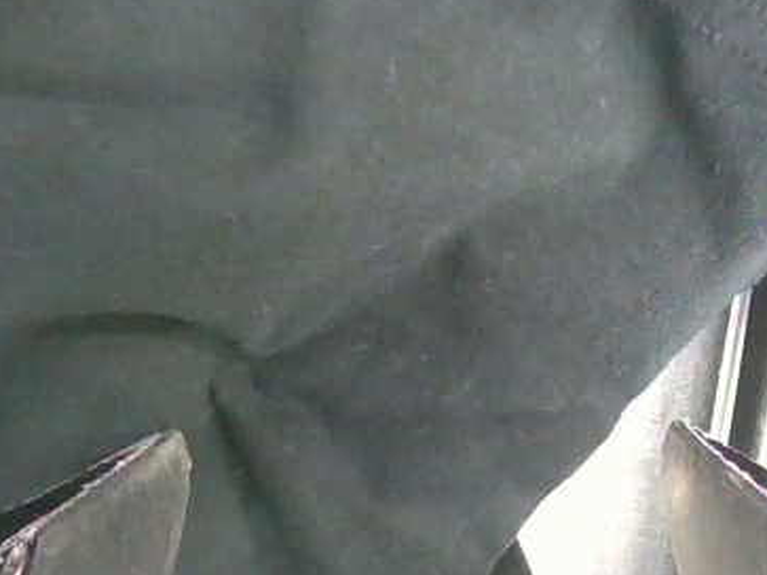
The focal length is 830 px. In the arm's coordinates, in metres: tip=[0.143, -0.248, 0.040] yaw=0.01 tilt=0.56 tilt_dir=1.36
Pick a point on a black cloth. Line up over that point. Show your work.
Black cloth: at (345, 159)
Where the gripper would land: (406, 400)
Offset right in the image ≈ -0.011 m
Offset up in the image ≈ 0.049 m
Image right, in the arm's axes = (cos(yaw), sin(yaw)) = (cos(0.01), sin(0.01)) = (1.000, 0.010)
Image up, in the arm's axes = (-sin(yaw), cos(yaw)) = (-0.010, 1.000)
Move = offset right × image right + offset up × image up = -0.011 × (1.000, 0.010) + 0.049 × (-0.010, 1.000) = (-0.011, 0.049) m
Goal = tip + move = (0.143, -0.248) + (-0.011, 0.049) = (0.132, -0.199) m
Distance to move = √((-0.011)² + 0.049²) = 0.050 m
Lined up before the move (within 0.02 m)? 0.050 ≥ 0.02, so no
